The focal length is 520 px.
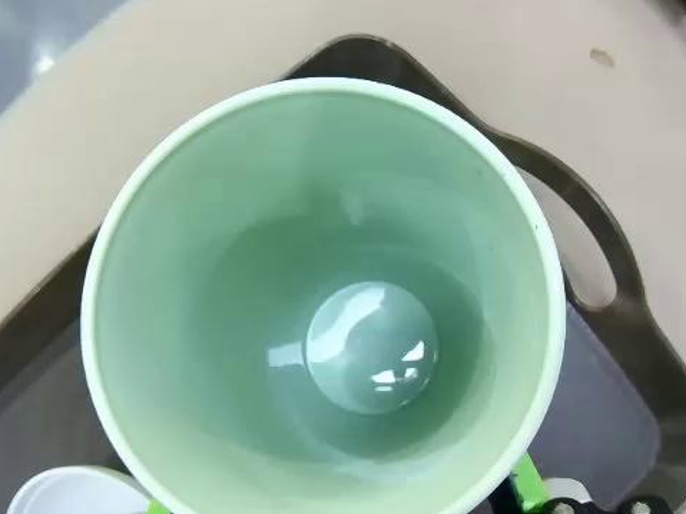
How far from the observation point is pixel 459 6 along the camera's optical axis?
29.2 centimetres

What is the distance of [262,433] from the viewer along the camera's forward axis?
0.14 m

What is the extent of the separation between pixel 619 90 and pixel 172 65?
273mm

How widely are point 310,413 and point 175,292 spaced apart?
8.4 cm

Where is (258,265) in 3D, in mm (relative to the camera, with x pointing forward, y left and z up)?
(142, 23, -2)

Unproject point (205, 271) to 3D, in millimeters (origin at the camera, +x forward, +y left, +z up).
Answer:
(121, 33, -3)

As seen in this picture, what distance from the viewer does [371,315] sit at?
19.4 centimetres

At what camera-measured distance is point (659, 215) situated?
0.852 ft

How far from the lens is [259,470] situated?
0.12 metres

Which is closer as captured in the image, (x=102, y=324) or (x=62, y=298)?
(x=102, y=324)

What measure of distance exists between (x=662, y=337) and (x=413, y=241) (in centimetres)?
17.5

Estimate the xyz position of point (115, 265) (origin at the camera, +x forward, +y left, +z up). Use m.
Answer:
(0.089, 0.042, -0.002)

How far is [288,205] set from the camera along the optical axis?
5.06 inches

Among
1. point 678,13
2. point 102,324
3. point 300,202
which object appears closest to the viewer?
point 102,324

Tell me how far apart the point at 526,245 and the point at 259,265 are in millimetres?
77

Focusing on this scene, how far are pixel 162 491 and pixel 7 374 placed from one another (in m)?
0.23

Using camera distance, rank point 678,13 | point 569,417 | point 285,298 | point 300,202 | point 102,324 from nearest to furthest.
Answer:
point 102,324 → point 300,202 → point 285,298 → point 569,417 → point 678,13

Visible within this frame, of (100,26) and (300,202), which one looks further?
(100,26)

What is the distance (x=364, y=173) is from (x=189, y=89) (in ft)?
0.67

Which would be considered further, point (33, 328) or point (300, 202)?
point (33, 328)

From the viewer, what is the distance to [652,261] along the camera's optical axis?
254 millimetres

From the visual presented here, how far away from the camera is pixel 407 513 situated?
0.276 ft

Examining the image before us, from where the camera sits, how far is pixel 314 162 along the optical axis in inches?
4.52
